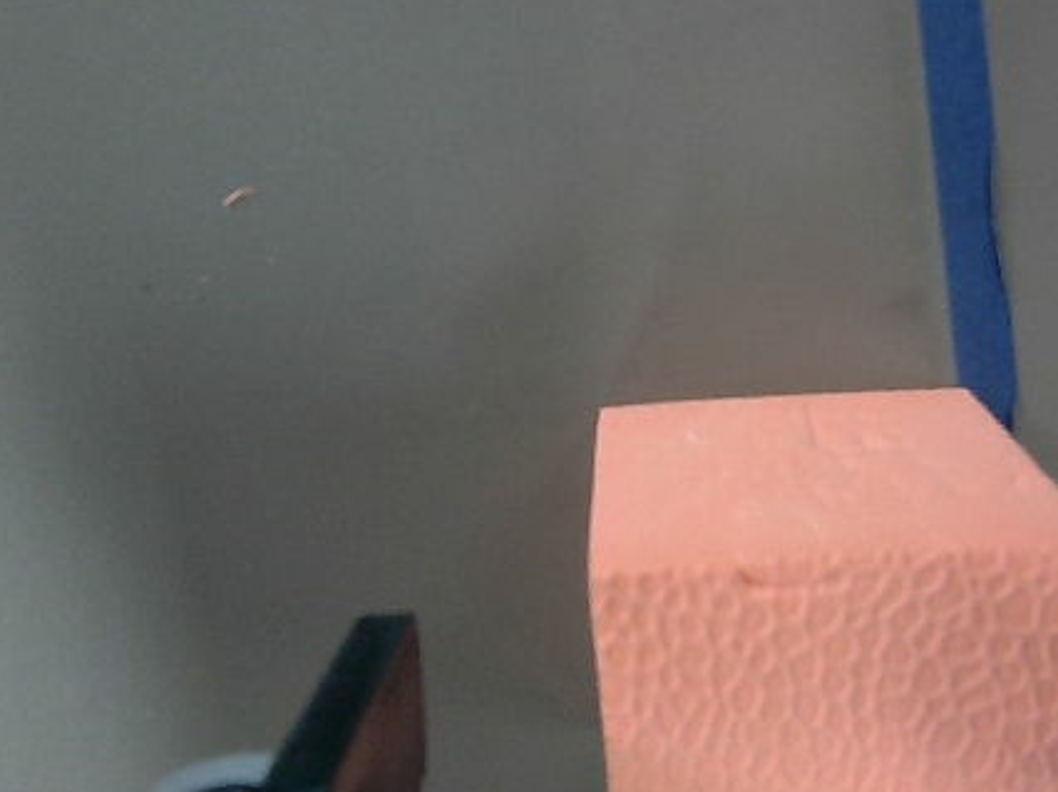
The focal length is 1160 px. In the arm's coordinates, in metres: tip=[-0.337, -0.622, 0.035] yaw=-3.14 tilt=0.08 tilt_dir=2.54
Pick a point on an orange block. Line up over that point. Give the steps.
Orange block: at (853, 599)
Spot straight below the gripper: (766, 643)
Error right in the image ≈ 0.007 m
Error up in the image ≈ 0.019 m
Image right, in the arm's axes = (cos(yaw), sin(yaw)) = (cos(-3.14), sin(-3.14)) = (-1.000, -0.002)
Image up, in the arm's axes = (-sin(yaw), cos(yaw)) = (0.002, -1.000)
Move = error right × image right + error up × image up = 0.007 × (-1.000, -0.002) + 0.019 × (0.002, -1.000) = (-0.007, -0.019) m
New position = tip + move = (-0.337, -0.622) + (-0.007, -0.019) = (-0.344, -0.641) m
Length of the move = √((-0.007)² + (-0.019)²) = 0.02025 m
Lined up to begin with (within 0.02 m)? 0.02025 ≥ 0.02, so no
